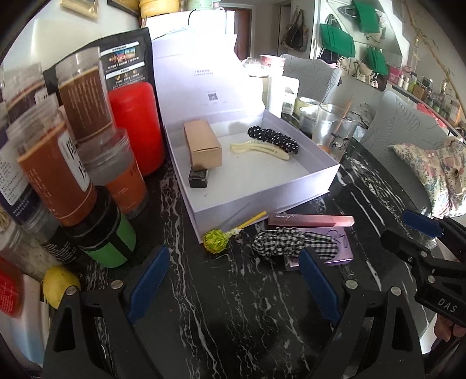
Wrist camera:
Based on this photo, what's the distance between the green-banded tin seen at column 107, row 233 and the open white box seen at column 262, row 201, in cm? approximately 17.3 centimeters
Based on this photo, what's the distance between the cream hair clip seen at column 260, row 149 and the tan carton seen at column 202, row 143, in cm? approximately 12.8 centimeters
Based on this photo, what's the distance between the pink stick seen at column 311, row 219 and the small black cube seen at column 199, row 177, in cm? approximately 16.9 centimeters
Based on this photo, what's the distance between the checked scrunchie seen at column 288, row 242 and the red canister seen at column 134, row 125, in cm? approximately 25.2 centimeters
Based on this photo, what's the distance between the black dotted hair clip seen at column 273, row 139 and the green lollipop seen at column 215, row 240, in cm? approximately 21.3 centimeters
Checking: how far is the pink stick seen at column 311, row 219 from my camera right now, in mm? approximately 221 millimeters
